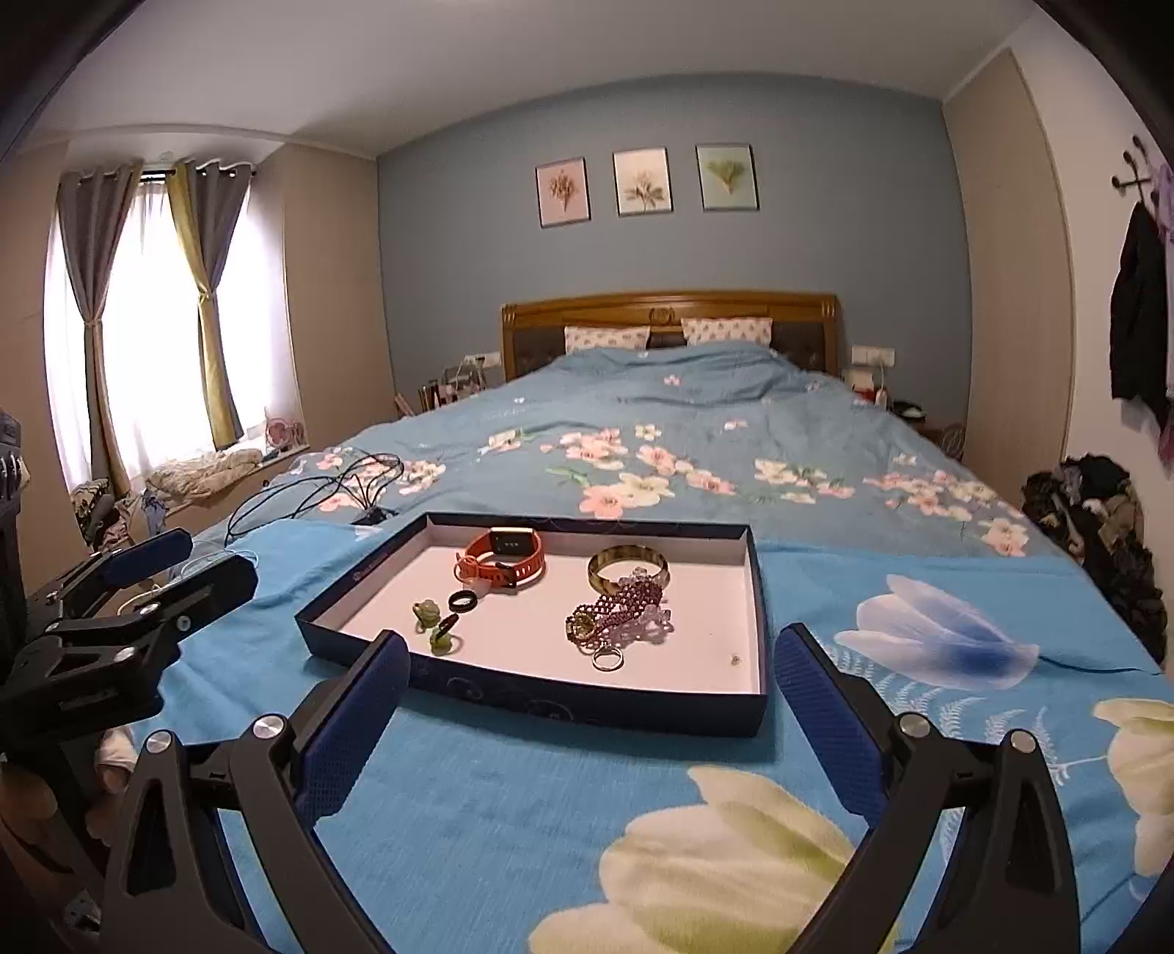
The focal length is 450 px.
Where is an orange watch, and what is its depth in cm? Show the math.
Pixel: (503, 541)
Endpoints: (457, 557), (544, 557)
Apparent size = 544 - 457 = 87 px
Actual size ~ 7.2 cm
Depth = focal length * actual size / apparent size = 450 * 7.2 / 87 = 37.2 cm
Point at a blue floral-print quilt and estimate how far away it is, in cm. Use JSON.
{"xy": [486, 829], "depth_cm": 15.8}
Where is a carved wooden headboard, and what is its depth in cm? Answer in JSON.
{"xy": [800, 319], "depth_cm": 189.6}
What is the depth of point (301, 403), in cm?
213.0
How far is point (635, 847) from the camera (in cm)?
14.7
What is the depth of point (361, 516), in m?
0.77
